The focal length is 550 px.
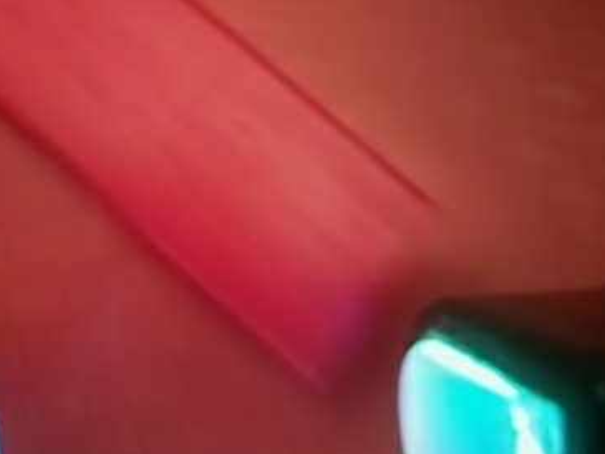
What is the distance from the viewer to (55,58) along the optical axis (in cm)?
9.3

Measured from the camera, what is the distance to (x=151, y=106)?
0.315 ft

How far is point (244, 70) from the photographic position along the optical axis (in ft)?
0.324

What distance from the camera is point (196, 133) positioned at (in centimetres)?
9.8

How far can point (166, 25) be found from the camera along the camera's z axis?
96mm

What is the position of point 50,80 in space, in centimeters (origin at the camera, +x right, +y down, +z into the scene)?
(-4.5, -2.7, 9.3)

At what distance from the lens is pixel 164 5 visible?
0.096m

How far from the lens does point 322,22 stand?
10.2 centimetres

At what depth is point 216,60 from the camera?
98 mm

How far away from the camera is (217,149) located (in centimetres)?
9.9

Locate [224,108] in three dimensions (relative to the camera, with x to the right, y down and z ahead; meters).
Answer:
(-0.014, -0.022, 0.099)

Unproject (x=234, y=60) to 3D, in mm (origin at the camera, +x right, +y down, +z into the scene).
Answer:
(-12, -31, 98)
